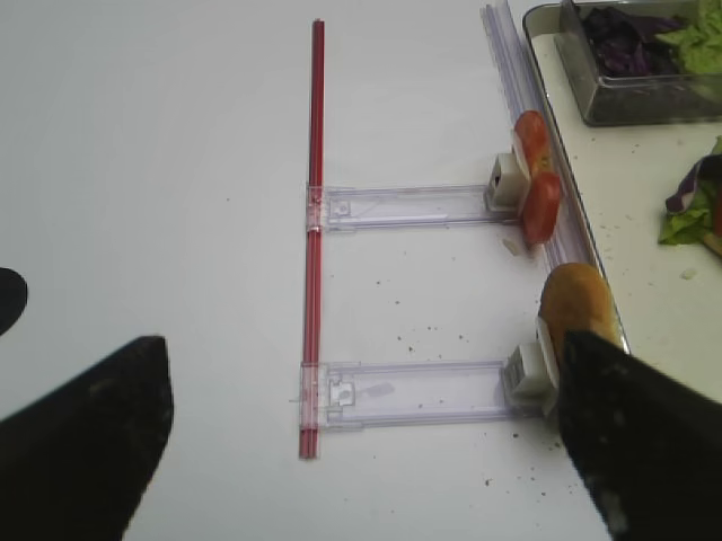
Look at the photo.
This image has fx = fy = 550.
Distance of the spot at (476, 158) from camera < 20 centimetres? no
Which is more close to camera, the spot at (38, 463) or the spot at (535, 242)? the spot at (38, 463)
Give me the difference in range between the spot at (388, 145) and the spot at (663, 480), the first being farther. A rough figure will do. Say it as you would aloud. thirty-six centimetres
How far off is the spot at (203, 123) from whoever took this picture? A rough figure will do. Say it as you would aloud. forty-six centimetres
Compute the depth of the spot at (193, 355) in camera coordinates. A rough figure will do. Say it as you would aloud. thirty-five centimetres
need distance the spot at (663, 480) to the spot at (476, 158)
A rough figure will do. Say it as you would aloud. thirty-seven centimetres
